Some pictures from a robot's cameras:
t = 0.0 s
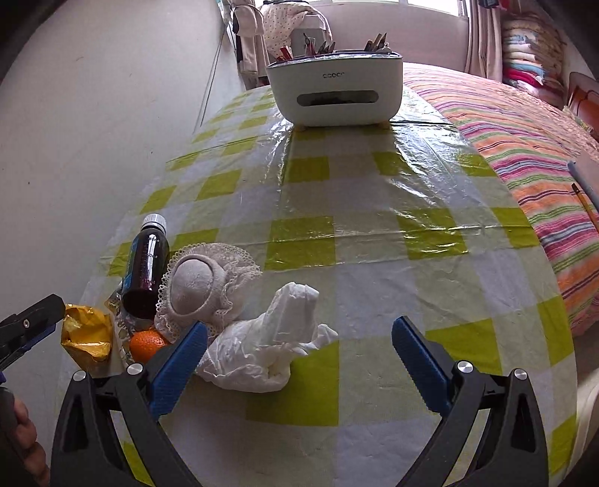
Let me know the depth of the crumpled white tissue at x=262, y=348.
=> The crumpled white tissue at x=262, y=348 sits about 10.0 cm away.
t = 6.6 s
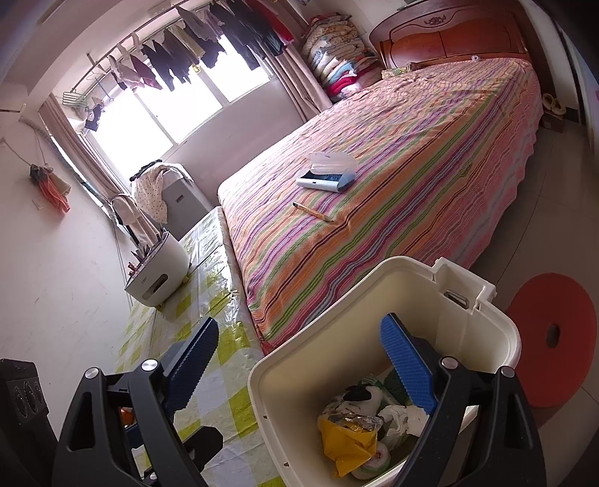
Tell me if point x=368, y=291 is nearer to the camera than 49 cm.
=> Yes
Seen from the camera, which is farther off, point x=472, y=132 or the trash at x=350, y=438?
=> Point x=472, y=132.
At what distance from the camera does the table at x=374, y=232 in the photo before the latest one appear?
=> That's 18.3 cm.
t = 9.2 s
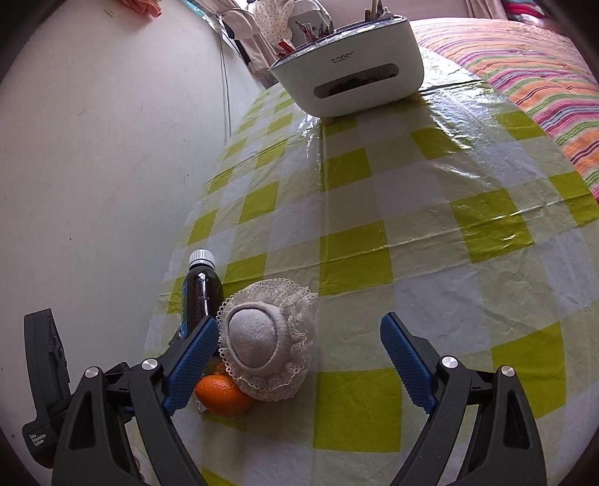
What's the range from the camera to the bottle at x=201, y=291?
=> Maybe 19.2 cm.
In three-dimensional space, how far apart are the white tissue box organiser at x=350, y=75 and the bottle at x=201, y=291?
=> The distance is about 29.8 cm.
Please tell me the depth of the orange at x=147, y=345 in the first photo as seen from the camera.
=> It's 11.6 cm away.
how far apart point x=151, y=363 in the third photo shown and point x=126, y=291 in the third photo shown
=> Around 50.2 cm, point to point.
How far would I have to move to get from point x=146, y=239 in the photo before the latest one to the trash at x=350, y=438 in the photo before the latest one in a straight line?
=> Roughly 191.3 cm in a straight line.
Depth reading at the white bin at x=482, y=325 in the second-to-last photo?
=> Around 14.6 cm.
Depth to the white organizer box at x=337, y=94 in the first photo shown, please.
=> It's about 25.7 cm away.
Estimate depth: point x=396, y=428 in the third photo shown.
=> That's 9.6 cm.
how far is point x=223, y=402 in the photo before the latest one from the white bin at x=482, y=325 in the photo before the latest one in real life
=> Somewhere around 28.2 cm.
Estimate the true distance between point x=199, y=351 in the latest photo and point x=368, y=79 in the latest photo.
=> Looks like 32.0 cm.
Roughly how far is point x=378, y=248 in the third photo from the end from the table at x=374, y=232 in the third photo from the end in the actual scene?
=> It's about 1.8 cm.
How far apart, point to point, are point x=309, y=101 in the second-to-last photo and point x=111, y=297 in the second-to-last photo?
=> About 275.9 cm.
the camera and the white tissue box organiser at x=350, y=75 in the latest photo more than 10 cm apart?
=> Yes
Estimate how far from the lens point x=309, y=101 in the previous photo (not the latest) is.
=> I'd estimate 233.0 cm.
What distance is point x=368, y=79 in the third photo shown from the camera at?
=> 21.7 cm or so.
